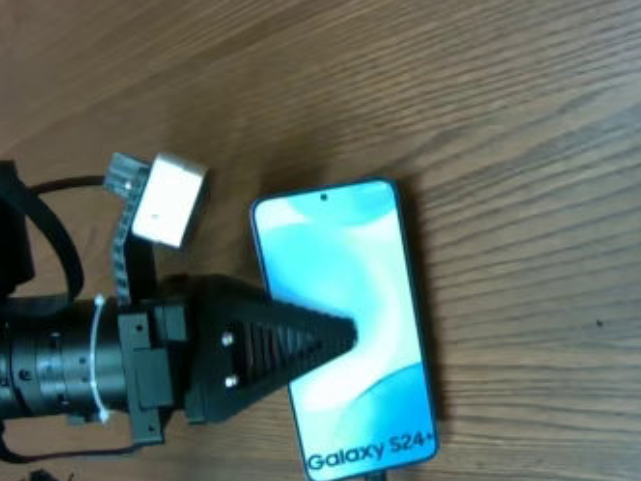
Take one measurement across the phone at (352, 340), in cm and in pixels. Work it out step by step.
Actual size ≈ 15.6 cm
Edges: (320, 190), (380, 469)
Size in pixels = sqrt((380 - 320)^2 + (469 - 190)^2) = 285 px
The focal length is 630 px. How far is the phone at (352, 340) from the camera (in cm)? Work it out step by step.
Distance from the camera = focal length * actual size / size in pixels = 630 * 15.6 / 285 = 34.5 cm
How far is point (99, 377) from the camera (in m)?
0.285
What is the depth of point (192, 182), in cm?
28.6
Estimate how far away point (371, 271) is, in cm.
33.5
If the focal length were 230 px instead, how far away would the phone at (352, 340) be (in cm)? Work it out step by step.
Distance from the camera = focal length * actual size / size in pixels = 230 * 15.6 / 285 = 12.6 cm
